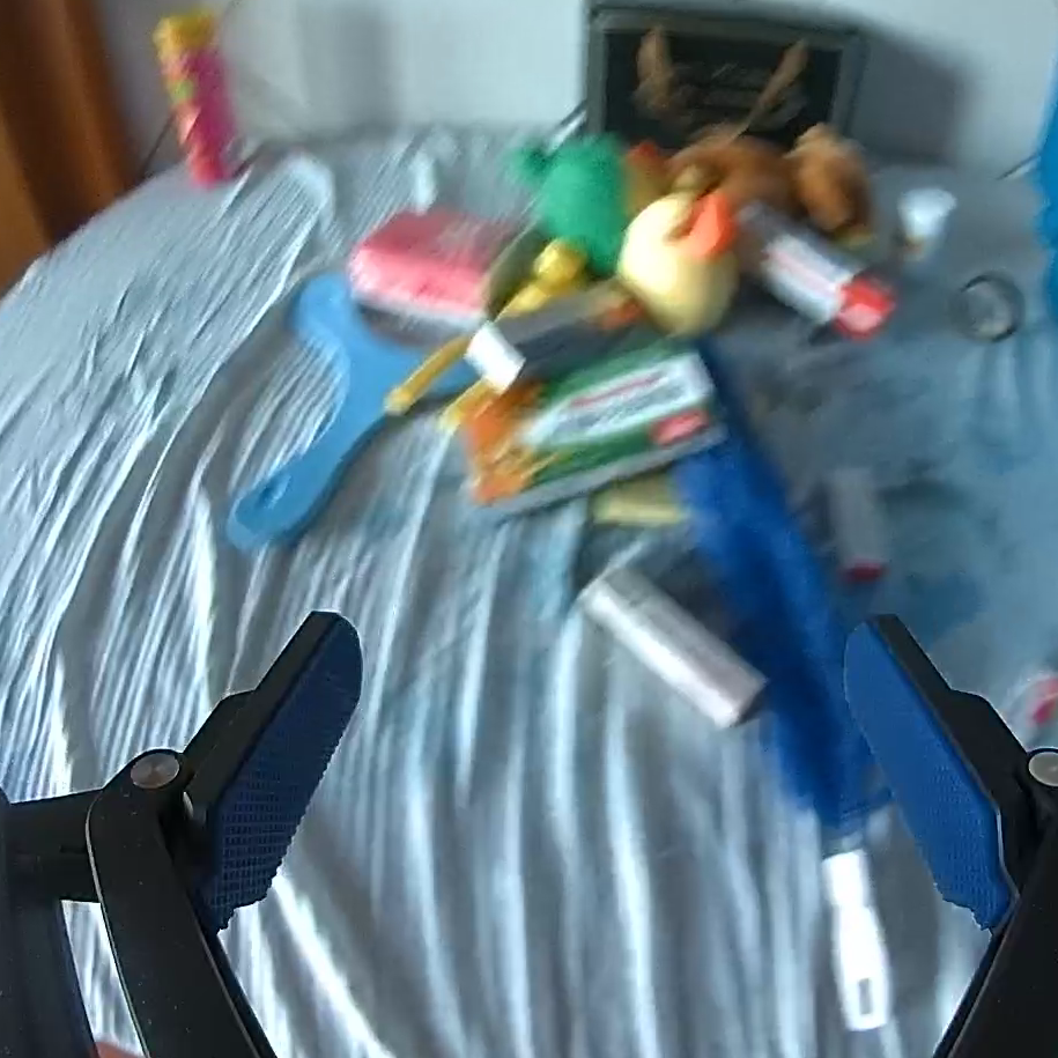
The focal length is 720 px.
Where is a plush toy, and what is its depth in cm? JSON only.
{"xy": [576, 180], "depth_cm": 49.8}
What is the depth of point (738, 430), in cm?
40.5
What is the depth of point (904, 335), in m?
0.547
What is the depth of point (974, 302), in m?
0.542
